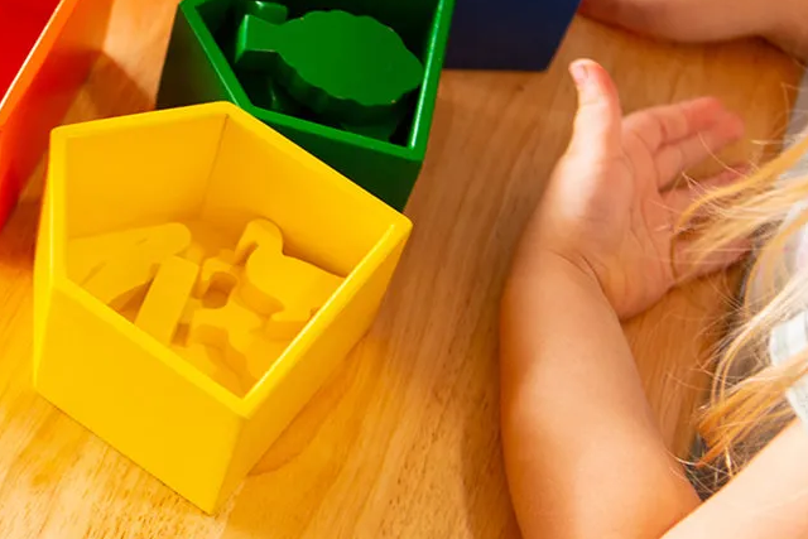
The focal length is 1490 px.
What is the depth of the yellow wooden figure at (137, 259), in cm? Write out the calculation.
Edge pixels: (68, 268), (191, 243)
True span ≈ 5.7 cm
Span in the image = sqrt((191 - 68)^2 + (268 - 243)^2) = 126 px
Distance = focal length * true span / span in the image = 1490 * 5.7 / 126 = 67.4 cm
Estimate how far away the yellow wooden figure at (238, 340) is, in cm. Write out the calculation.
Edge pixels: (195, 308), (275, 360)
True span ≈ 4.3 cm
Span in the image = sqrt((275 - 195)^2 + (360 - 308)^2) = 95 px
Distance = focal length * true span / span in the image = 1490 * 4.3 / 95 = 67.4 cm
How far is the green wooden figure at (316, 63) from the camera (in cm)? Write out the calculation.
Edge pixels: (233, 40), (419, 89)
True span ≈ 9.2 cm
Span in the image = sqrt((419 - 233)^2 + (89 - 40)^2) = 192 px
Distance = focal length * true span / span in the image = 1490 * 9.2 / 192 = 71.4 cm
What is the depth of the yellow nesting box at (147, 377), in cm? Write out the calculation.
Edge pixels: (51, 134), (360, 340)
True span ≈ 16.1 cm
Span in the image = sqrt((360 - 51)^2 + (340 - 134)^2) = 371 px
Distance = focal length * true span / span in the image = 1490 * 16.1 / 371 = 64.7 cm
